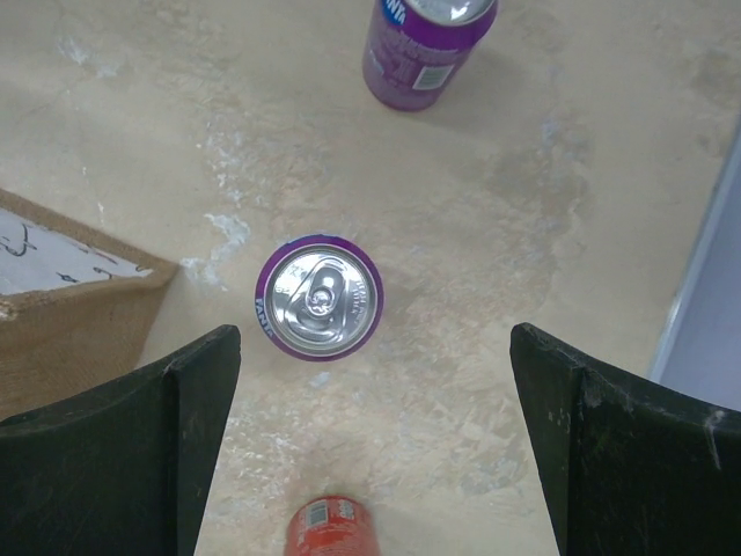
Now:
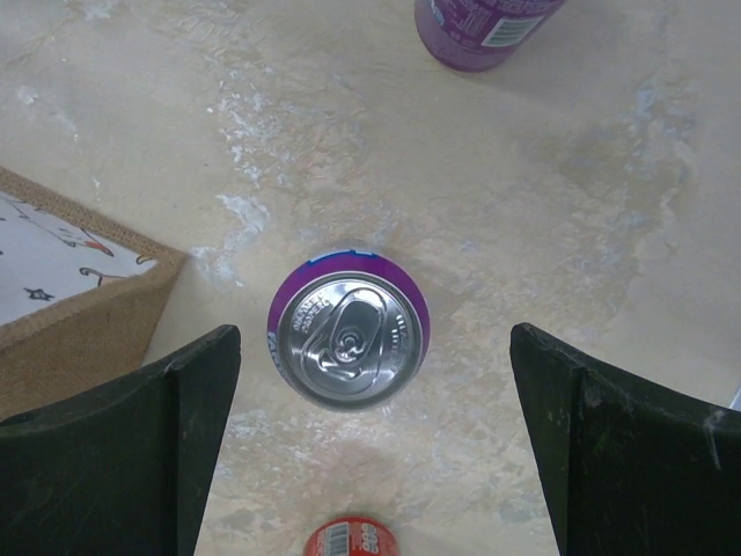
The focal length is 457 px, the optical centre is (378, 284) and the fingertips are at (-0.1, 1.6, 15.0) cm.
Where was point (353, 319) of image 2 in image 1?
[323, 282]
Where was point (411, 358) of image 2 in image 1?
[369, 321]
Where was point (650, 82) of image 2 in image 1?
[549, 118]
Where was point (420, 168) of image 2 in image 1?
[373, 188]
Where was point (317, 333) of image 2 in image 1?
[295, 294]
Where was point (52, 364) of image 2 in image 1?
[61, 355]
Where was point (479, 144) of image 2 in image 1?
[420, 167]
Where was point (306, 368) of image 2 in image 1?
[287, 324]
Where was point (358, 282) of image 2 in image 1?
[327, 253]
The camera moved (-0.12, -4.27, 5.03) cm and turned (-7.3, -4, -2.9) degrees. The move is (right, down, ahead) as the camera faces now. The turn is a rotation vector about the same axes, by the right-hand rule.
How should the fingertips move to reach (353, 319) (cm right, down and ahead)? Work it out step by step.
Match in image 1: (323, 282)
Lens distortion: small
With the camera's turn undone = (323, 282) rotated by (7.3, 4, 2.9) degrees = (356, 222)
Parallax in y = 222 - 319 = -97 px
Pixels from centre = 222 - 284 = -62 px
Depth = (focal length * move down - pixels from centre * move ahead) / parallax = (457 * (-4.27) - (-62) * 5.03) / (-97) = (-1951.39 - (-311.86)) / (-97) = -1639.53 / (-97) = 16.9 cm
Right of the camera = (x - centre x) * depth / focal length = (353 - 378) * 16.9 / 457 = -0.9 cm
Down from the camera = (y - centre y) * depth / focal length = (319 - 284) * 16.9 / 457 = 1.3 cm
From the fingertips = (right, down, depth) - fingertips = (-0.9, 1.3, 16.9) - (-0.1, 1.6, 15.0) = (-0.8, -0.3, 1.9) cm
Between the fingers? maybe
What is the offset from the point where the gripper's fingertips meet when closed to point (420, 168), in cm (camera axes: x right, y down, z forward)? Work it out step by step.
Match in image 1: (373, 188)
Lens distortion: small
With the camera's turn undone = (373, 188) rotated by (7.3, 4, 2.9) degrees = (412, 126)
Parallax in y = 126 - 168 = -42 px
Pixels from centre = 126 - 284 = -158 px
Depth = (focal length * move down - pixels from centre * move ahead) / parallax = (457 * (-4.27) - (-158) * 5.03) / (-42) = (-1951.39 - (-794.74)) / (-42) = -1156.65 / (-42) = 27.5 cm
Right of the camera = (x - centre x) * depth / focal length = (420 - 378) * 27.5 / 457 = 2.5 cm
Down from the camera = (y - centre y) * depth / focal length = (168 - 284) * 27.5 / 457 = -7.0 cm
From the fingertips = (right, down, depth) - fingertips = (2.5, -7.0, 27.5) - (-0.1, 1.6, 15.0) = (2.6, -8.6, 12.5) cm
Between the fingers? no
